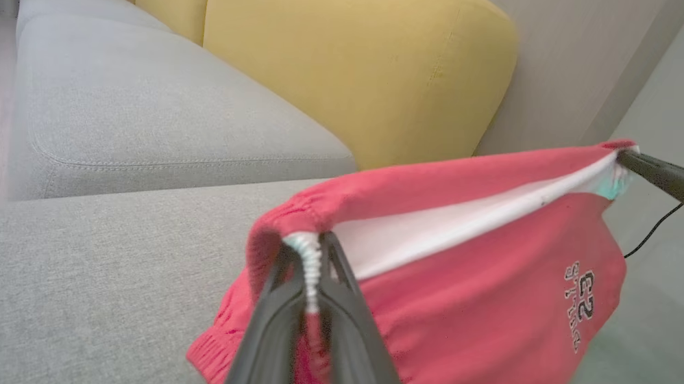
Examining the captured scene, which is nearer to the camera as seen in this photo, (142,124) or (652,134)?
(142,124)

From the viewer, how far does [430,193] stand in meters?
0.141

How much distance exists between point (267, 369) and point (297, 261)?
3.1cm

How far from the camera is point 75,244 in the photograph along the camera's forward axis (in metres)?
0.208

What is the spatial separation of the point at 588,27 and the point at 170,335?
2.970 feet

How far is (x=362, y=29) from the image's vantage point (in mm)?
747

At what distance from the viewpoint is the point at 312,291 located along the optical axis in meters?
0.079

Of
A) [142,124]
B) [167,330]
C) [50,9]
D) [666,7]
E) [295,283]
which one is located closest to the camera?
[295,283]

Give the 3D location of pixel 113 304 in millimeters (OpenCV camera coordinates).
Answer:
(-130, 64, 174)

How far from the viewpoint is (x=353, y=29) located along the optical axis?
764mm

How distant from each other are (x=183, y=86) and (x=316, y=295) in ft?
2.172

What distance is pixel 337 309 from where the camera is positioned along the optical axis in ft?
0.237

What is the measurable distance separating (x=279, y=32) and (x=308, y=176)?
22.77 inches

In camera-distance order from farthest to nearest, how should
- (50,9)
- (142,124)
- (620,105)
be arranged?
(50,9)
(620,105)
(142,124)

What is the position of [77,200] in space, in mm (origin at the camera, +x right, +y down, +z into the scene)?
(-230, 6, 268)

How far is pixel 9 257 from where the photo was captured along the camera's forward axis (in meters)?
0.183

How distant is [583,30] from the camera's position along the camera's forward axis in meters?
0.727

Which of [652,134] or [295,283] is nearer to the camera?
[295,283]

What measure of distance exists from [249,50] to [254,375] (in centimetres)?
118.4

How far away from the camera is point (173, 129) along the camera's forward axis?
1.580 feet

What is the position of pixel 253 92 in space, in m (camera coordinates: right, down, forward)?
(-0.205, -0.231, 0.780)

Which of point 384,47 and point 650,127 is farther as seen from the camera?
point 650,127

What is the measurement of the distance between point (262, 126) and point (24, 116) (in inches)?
13.99
